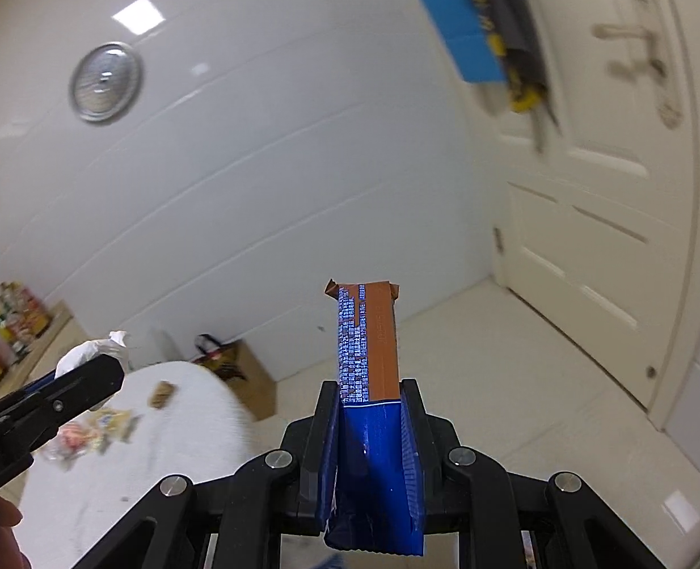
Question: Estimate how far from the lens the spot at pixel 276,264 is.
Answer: 121.3 centimeters

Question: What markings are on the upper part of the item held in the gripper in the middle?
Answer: Rows of small printed text

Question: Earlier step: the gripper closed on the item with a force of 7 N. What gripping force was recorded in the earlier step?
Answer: The recorded gripping force was 7 N.

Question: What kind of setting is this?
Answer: An indoor room with a tiled floor

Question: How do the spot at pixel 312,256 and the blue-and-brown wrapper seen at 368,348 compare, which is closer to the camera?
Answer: The blue-and-brown wrapper seen at 368,348

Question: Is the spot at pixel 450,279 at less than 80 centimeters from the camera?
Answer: No

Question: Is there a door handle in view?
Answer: Yes, there is a handle on the door at the upper right.

